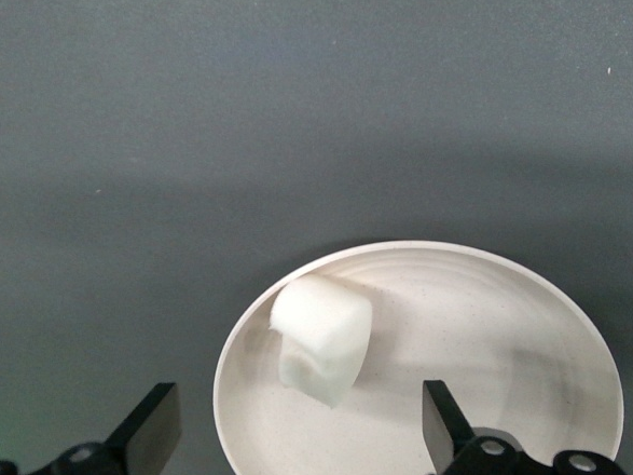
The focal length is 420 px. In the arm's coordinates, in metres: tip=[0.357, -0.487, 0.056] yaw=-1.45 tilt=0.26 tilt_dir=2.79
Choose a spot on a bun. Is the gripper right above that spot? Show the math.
Bun: pixel (319, 338)
Where the gripper would land: (314, 365)
Offset right in the picture ≈ 0.003 m
Offset up in the picture ≈ 0.015 m
Picture right, in the arm's axes = (cos(yaw), sin(yaw)) = (cos(-1.45), sin(-1.45)) = (0.121, -0.993)
Picture up, in the arm's axes = (-sin(yaw), cos(yaw)) = (0.993, 0.121)
Move = offset right × picture right + offset up × picture up = 0.003 × (0.121, -0.993) + 0.015 × (0.993, 0.121) = (0.015, -0.001) m
Target = tip + move = (0.357, -0.487) + (0.015, -0.001) = (0.372, -0.488) m
Distance to move = √(0.015² + (-0.001)²) = 0.015 m
Lined up (within 0.02 m)? 0.015 < 0.02, so yes
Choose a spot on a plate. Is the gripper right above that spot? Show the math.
Plate: pixel (541, 322)
Where the gripper would land: (314, 365)
Offset right in the picture ≈ 0.106 m
Offset up in the picture ≈ 0.014 m
Picture right, in the arm's axes = (cos(yaw), sin(yaw)) = (cos(-1.45), sin(-1.45)) = (0.121, -0.993)
Picture up, in the arm's axes = (-sin(yaw), cos(yaw)) = (0.993, 0.121)
Move = offset right × picture right + offset up × picture up = 0.106 × (0.121, -0.993) + 0.014 × (0.993, 0.121) = (0.027, -0.104) m
Target = tip + move = (0.357, -0.487) + (0.027, -0.104) = (0.384, -0.591) m
Distance to move = √(0.027² + (-0.104)²) = 0.107 m
Lined up (within 0.02 m)? 0.107 ≥ 0.02, so no
